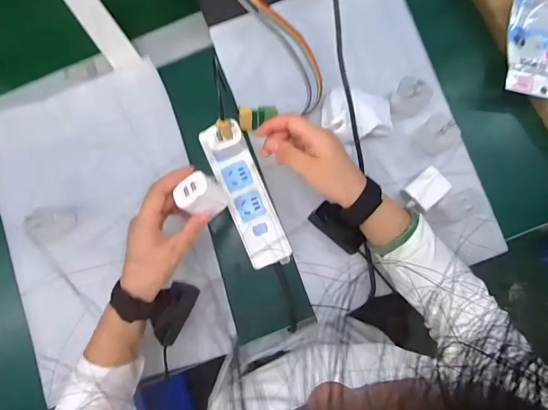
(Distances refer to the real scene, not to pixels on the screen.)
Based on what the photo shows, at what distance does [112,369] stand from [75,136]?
309 mm

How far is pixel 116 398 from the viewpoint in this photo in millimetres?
424

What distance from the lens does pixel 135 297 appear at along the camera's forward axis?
1.260 ft

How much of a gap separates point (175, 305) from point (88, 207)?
200 mm

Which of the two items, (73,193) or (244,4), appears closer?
(244,4)

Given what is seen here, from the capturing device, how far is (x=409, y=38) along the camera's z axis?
0.493 metres

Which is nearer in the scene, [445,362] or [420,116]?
[445,362]

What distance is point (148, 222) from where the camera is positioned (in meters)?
0.376

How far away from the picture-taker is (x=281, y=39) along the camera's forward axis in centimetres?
45.5

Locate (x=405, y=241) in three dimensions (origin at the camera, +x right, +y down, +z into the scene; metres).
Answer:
(0.148, 0.041, 0.408)

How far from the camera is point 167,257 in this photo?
0.388 meters

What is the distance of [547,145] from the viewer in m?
0.475

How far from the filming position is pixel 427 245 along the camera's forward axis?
0.407 metres

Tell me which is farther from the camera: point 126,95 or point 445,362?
point 126,95

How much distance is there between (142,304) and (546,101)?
54.2cm

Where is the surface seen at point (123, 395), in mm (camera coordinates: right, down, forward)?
(-178, 225, 429)

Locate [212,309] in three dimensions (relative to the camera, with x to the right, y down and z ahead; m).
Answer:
(-0.081, 0.139, 0.481)

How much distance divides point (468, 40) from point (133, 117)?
46.8 centimetres

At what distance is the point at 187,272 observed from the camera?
1.571ft

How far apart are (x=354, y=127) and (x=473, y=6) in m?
0.240

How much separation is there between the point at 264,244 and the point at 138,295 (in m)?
0.159
